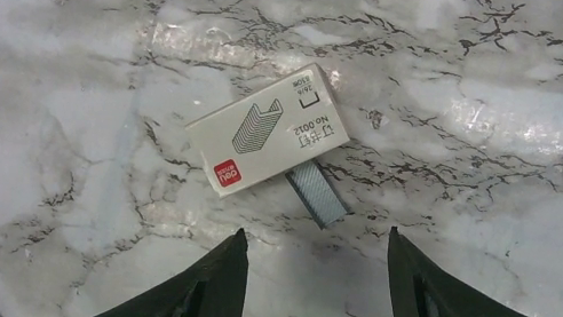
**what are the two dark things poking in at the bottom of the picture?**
gripper fingers

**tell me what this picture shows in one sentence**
a small white staple box with a red logo and a strip of staples sit on a grey and white marble-patterned surface, with two dark gripper fingers at the bottom.

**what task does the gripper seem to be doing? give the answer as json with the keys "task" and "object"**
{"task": "reaching toward an object, maybe to pick it up", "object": "small staple box or the strip of staples beside it"}

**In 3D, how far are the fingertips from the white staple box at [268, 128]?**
4.6cm

